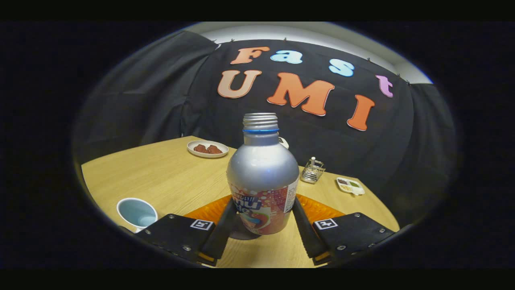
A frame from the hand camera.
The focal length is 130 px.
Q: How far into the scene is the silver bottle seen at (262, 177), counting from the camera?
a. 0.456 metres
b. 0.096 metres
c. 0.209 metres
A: b
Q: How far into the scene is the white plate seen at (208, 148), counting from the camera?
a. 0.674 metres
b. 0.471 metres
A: a
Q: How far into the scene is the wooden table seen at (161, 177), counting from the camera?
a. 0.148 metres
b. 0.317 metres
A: b
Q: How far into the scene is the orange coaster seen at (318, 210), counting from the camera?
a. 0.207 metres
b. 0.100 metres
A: b
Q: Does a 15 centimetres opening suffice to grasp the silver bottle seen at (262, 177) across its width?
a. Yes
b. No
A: a
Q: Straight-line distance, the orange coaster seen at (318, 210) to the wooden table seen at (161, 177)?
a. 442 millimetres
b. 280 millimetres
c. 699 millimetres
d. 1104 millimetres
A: a
